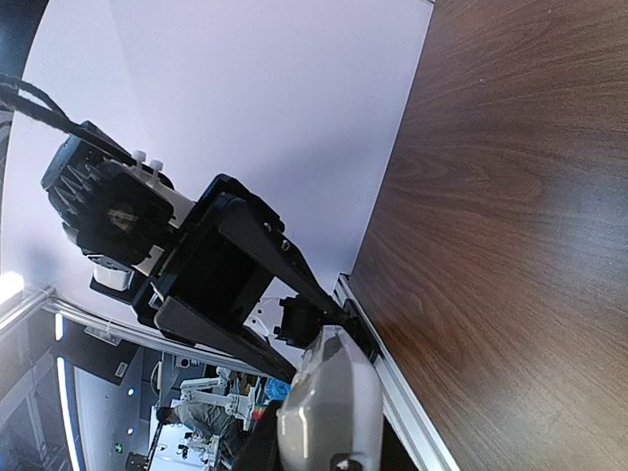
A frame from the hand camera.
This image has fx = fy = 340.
Point column 174, row 141 or point column 574, row 372: which one is nearer the camera? Reply in plain English. Between point column 174, row 141 and point column 574, row 372, the one closer to the camera is point column 574, row 372.
Depth difference? point column 168, row 460 vs. point column 193, row 223. Reply in plain English. The additional distance from the camera to point column 168, row 460, beyond point column 193, row 223, is 286.8cm.
Distance of point column 33, row 169 from the lens? Reply in plain English. The camera sees point column 33, row 169 at a depth of 63.4cm.
Tell me the distance from the viewpoint to point column 458, row 404. Reply in plain English. From the lens, point column 458, row 404 is about 29.4cm away.
